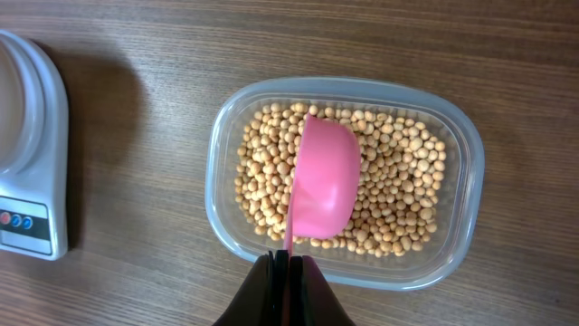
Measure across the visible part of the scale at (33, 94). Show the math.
True size: about 20.9 cm
Edge pixels: (33, 43), (33, 255)
Size in the image = 255 - 43 = 212 px
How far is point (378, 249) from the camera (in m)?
0.192
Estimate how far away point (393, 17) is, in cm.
22.7
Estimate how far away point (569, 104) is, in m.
0.207
